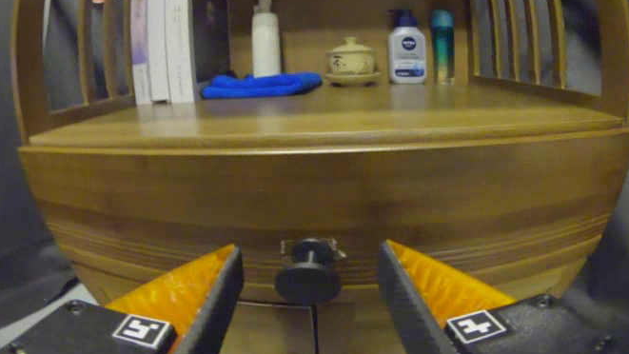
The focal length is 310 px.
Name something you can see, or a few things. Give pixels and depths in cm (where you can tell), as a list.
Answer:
- white pump bottle (266, 35): 42.3 cm
- table (321, 126): 20.4 cm
- blue cloth (262, 86): 36.8 cm
- drawer knob (307, 272)
- small lidded pot (351, 60): 40.7 cm

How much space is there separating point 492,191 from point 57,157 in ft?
1.12

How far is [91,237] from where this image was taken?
0.23 m

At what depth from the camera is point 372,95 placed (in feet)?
1.12

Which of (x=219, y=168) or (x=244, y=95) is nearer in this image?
(x=219, y=168)

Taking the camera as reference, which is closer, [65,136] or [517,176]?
[517,176]

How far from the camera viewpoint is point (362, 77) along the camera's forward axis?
419mm

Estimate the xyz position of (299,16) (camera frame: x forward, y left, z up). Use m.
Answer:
(0.448, 0.026, 0.306)

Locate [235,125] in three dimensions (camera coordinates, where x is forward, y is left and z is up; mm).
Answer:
(220, 59, 43)

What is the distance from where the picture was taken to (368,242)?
0.667 feet

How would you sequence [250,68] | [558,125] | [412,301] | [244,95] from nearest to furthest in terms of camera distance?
[412,301]
[558,125]
[244,95]
[250,68]

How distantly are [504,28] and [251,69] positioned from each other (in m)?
0.42

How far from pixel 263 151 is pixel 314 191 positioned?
0.04 meters

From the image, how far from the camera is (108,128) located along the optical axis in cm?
22.6

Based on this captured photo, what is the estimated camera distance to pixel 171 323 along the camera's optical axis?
8.5 centimetres

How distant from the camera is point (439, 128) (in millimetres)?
179

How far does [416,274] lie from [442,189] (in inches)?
3.17

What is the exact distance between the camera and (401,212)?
0.19 m
